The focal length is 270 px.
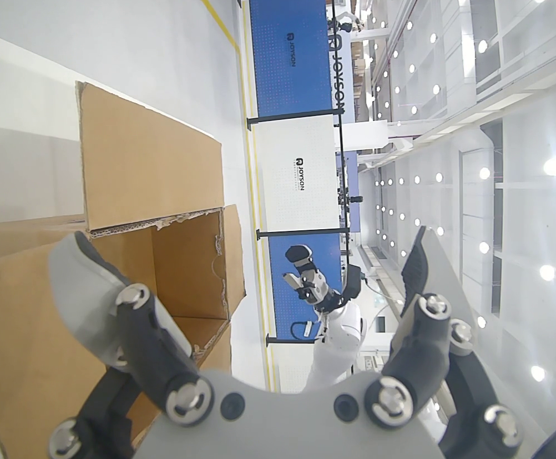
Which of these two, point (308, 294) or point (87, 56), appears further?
point (87, 56)

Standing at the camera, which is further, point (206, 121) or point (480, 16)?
point (480, 16)

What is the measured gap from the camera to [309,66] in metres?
2.893

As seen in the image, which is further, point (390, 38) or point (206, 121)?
point (390, 38)

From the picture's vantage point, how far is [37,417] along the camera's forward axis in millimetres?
226

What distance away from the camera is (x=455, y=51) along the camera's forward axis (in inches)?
167.77

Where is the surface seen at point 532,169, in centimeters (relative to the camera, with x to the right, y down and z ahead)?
(376.0, -88.7, 355.0)

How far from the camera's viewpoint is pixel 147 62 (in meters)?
1.454

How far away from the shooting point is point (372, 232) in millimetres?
7204

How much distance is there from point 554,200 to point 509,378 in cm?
303.9

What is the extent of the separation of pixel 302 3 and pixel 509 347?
5.967 metres

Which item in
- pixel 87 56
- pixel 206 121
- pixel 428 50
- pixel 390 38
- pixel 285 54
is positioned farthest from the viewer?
pixel 390 38

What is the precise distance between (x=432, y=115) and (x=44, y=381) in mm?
6505

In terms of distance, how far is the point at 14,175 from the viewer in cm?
29.9

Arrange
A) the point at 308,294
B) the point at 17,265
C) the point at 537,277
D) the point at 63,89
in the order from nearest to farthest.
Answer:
the point at 17,265, the point at 63,89, the point at 308,294, the point at 537,277

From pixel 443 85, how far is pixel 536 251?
11.221 feet

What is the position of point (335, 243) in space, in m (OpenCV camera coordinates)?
(0.700, 0.174, 3.196)

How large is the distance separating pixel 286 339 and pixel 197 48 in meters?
3.391

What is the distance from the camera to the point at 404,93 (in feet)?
20.043

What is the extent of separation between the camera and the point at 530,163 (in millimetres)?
3572

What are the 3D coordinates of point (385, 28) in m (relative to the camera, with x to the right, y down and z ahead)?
(2.553, -4.805, 5.872)

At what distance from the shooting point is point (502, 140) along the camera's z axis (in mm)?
4015

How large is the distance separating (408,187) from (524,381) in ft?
15.003
